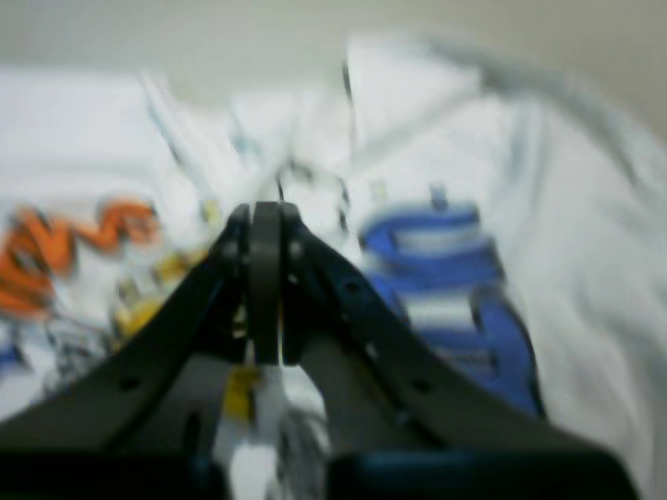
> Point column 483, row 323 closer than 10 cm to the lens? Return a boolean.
False
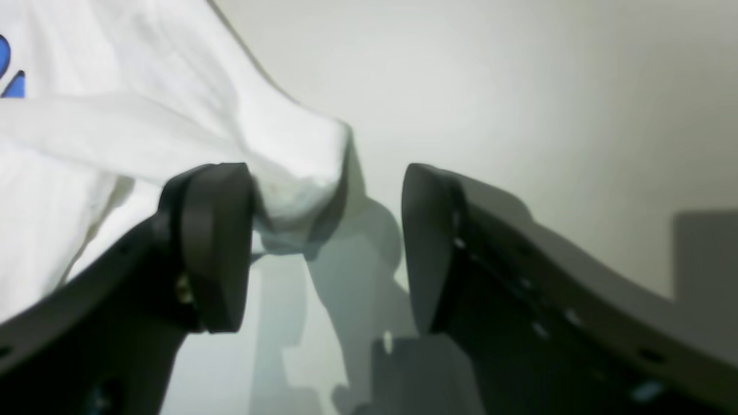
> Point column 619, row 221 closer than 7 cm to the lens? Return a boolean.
False
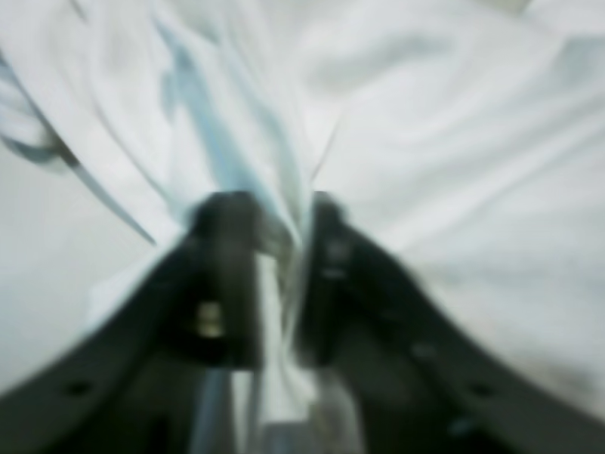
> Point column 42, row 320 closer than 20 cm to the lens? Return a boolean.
True
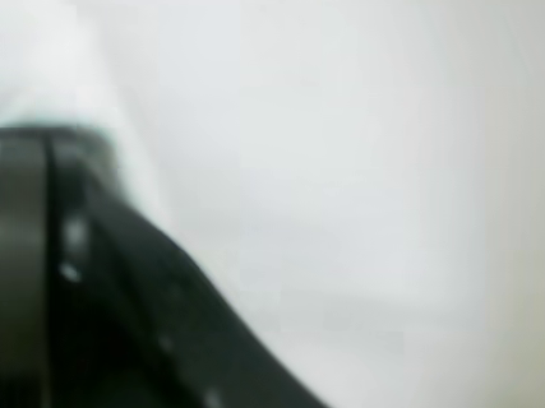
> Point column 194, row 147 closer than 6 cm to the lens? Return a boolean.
False
